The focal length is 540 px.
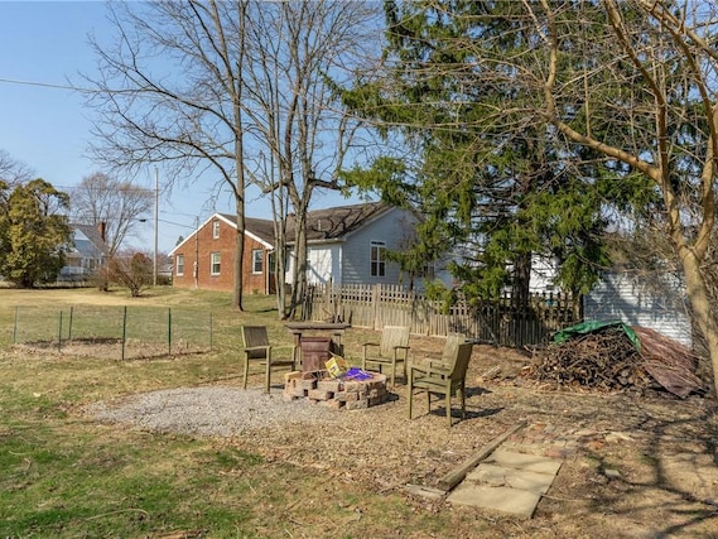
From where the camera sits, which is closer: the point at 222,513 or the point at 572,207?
the point at 222,513

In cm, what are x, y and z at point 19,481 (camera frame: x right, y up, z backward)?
(-281, -176, -456)

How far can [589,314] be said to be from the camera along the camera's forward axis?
1425 cm

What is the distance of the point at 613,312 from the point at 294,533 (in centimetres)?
1243

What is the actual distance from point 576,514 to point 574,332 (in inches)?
254

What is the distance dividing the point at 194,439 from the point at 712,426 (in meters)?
6.26

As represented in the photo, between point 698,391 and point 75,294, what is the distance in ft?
107

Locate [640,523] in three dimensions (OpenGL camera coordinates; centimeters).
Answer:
(204, -184, -389)

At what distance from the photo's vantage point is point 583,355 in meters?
9.56

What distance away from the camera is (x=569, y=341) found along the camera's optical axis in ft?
32.7

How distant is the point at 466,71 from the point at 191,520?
155 inches

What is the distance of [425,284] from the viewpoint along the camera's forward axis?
13.5 m

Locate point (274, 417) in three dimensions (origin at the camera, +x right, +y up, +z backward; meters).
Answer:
(-1.07, -1.88, -6.94)

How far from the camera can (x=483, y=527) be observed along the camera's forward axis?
12.5ft

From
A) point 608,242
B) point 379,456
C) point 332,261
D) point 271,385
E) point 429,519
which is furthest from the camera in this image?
point 332,261

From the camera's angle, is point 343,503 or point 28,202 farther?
point 28,202

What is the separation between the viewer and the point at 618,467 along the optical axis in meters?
5.14

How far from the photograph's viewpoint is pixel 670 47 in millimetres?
3634

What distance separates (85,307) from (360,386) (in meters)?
20.2

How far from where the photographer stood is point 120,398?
26.4 ft

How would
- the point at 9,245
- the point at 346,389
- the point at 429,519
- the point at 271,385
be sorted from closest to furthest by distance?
the point at 429,519
the point at 346,389
the point at 271,385
the point at 9,245

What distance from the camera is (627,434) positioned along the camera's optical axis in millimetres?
6357

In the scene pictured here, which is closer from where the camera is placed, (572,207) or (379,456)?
(379,456)
